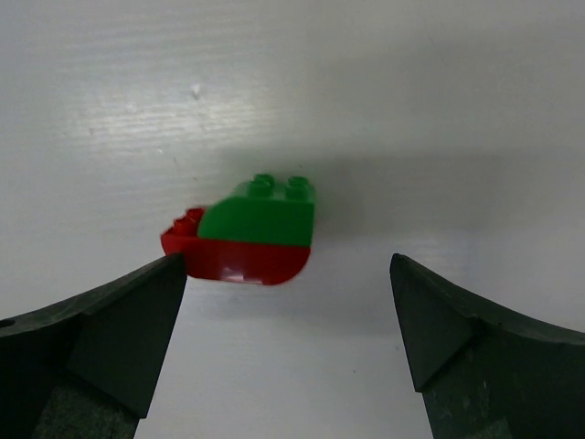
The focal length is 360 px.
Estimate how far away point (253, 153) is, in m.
0.17
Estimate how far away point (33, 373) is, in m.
0.07
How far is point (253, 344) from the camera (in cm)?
19.9
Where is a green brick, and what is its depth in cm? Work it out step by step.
Position in the image: (267, 210)
Opposite edges: (214, 204), (314, 212)
Size in the image = sqrt((314 - 214)^2 + (212 - 204)^2) = 100 px
Actual size: about 4.0 cm
Depth = focal length * actual size / size in the image = 360 * 4.0 / 100 = 14.4 cm
